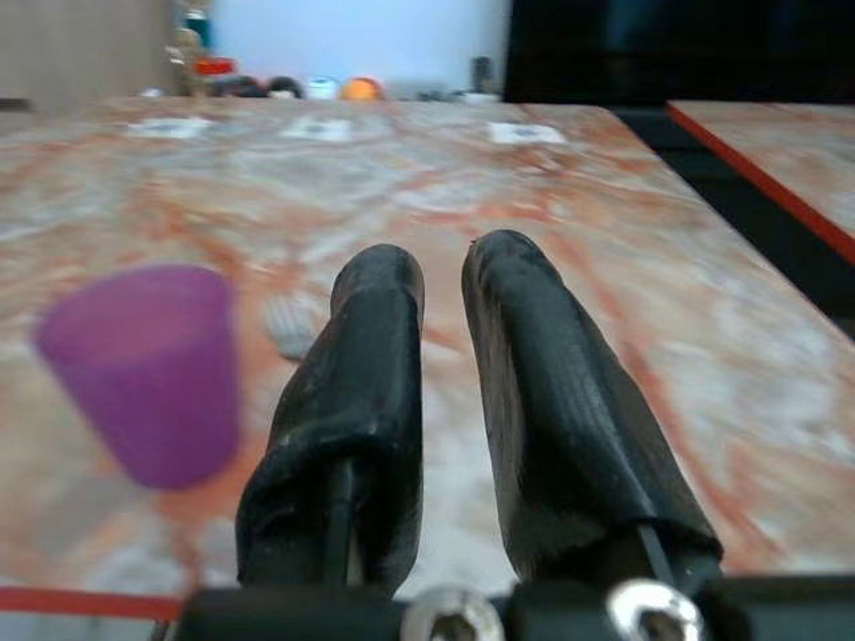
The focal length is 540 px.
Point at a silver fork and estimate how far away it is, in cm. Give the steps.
Pixel: (289, 321)
Edge pixels: (272, 336), (309, 317)
Span in pixels = sqrt((309 - 272)**2 + (336 - 317)**2) = 42 px
True span ~ 2.8 cm
Depth = focal length * true span / span in pixels = 540 * 2.8 / 42 = 36.0 cm
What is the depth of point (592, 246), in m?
0.468
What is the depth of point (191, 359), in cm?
20.8
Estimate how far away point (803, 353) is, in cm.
34.2
